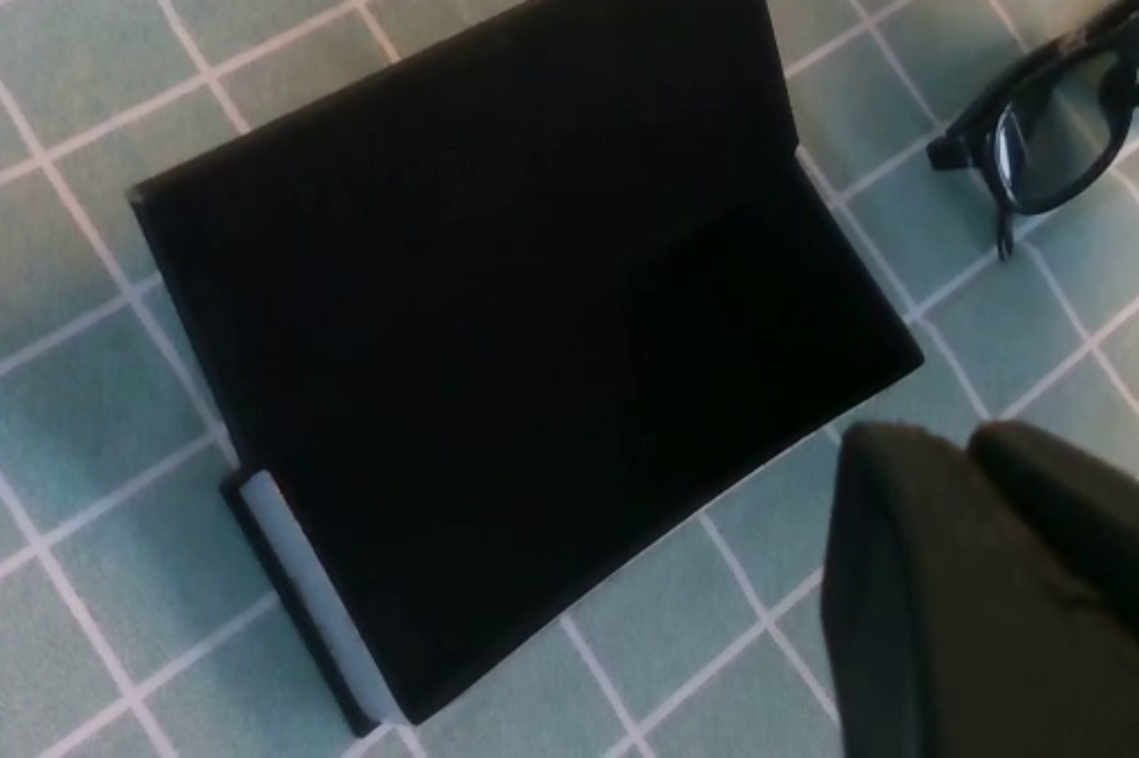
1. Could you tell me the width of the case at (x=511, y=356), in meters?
0.167
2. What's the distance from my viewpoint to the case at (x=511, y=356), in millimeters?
315
